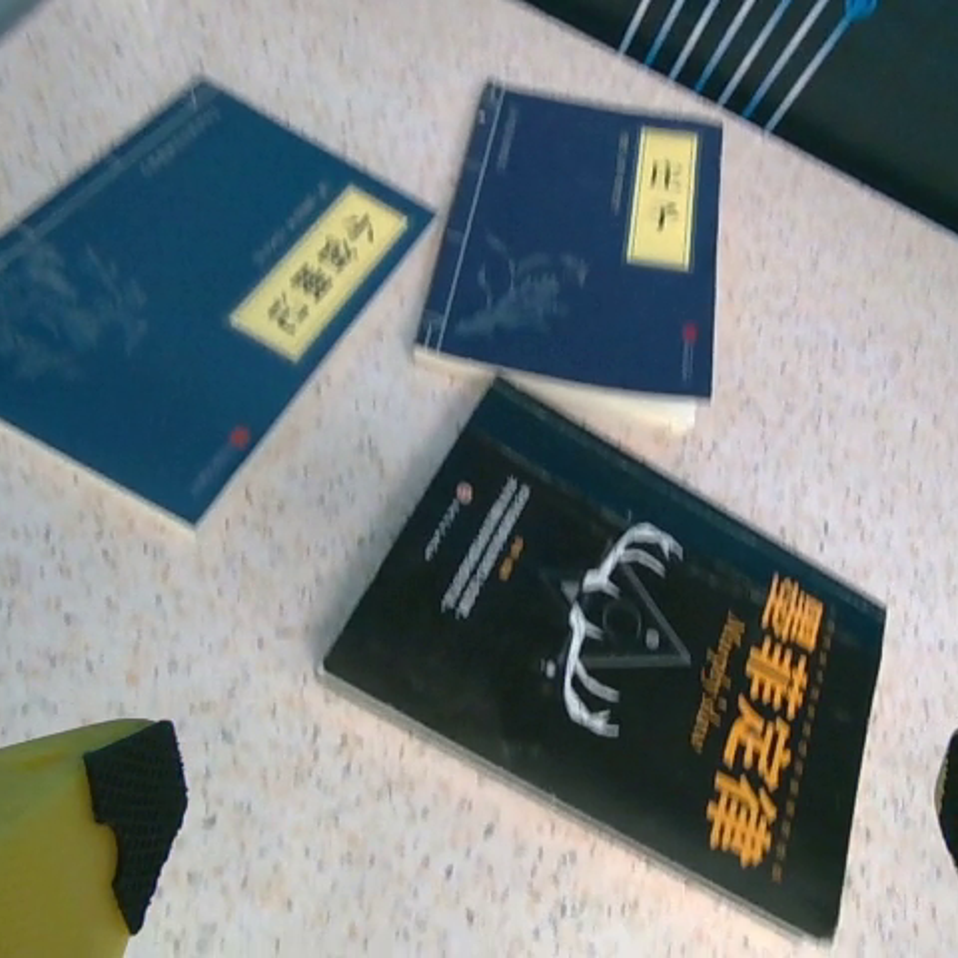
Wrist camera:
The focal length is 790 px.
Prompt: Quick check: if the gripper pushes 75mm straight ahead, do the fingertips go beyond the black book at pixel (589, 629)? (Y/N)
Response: N

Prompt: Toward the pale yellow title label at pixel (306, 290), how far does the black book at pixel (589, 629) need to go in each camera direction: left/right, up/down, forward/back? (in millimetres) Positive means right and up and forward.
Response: [-116, 136, 21]

